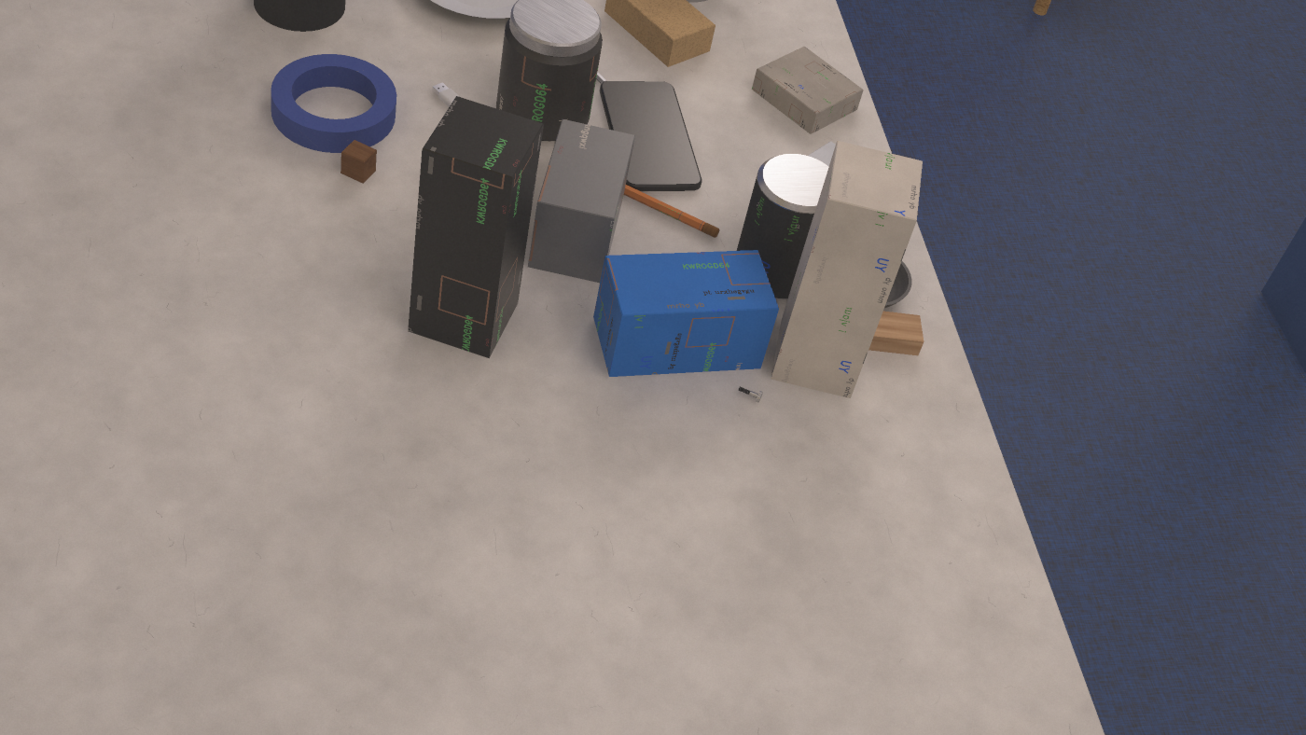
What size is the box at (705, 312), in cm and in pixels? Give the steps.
Real size ≈ 15.3 cm
Opposite edges: (593, 316), (778, 310)
Size in the image = √((778 − 593)² + (316 − 310)²) = 185 px
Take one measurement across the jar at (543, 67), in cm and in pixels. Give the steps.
Real size ≈ 8.7 cm
Opposite edges: (500, 63), (596, 74)
Size in the image = √((596 − 500)² + (74 − 63)²) = 97 px
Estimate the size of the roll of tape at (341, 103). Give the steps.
Real size ≈ 11.0 cm
Opposite edges: (271, 103), (395, 103)
Size in the image = 395 − 271 = 124 px
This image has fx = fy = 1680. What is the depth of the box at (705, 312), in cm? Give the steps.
Distance = focal length × real size / size in the image = 1680 × 15.3 / 185 = 138.9 cm
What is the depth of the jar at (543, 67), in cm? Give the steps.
Distance = focal length × real size / size in the image = 1680 × 8.7 / 97 = 150.7 cm
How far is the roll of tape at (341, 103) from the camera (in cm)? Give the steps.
Distance = focal length × real size / size in the image = 1680 × 11.0 / 124 = 149.0 cm
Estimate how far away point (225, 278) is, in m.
1.377
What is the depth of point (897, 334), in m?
1.434
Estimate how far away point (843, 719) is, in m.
1.185
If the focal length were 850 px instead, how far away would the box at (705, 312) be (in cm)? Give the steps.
Distance = focal length × real size / size in the image = 850 × 15.3 / 185 = 70.3 cm
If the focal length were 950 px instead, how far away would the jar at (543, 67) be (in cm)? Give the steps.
Distance = focal length × real size / size in the image = 950 × 8.7 / 97 = 85.2 cm
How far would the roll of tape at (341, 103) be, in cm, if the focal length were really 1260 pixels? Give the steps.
Distance = focal length × real size / size in the image = 1260 × 11.0 / 124 = 111.8 cm
